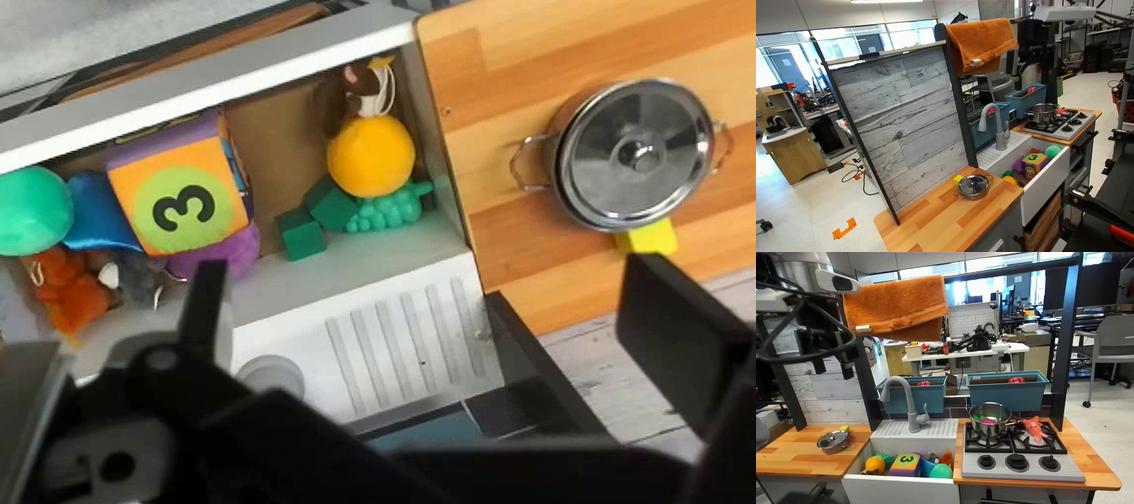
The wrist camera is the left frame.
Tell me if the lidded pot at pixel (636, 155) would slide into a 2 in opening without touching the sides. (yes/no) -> no
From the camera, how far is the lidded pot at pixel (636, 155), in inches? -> 16.9 in
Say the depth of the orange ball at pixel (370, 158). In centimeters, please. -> 48.7 cm
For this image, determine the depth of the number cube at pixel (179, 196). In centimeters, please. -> 46.3 cm
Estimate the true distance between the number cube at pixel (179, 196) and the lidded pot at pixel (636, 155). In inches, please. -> 11.1 in
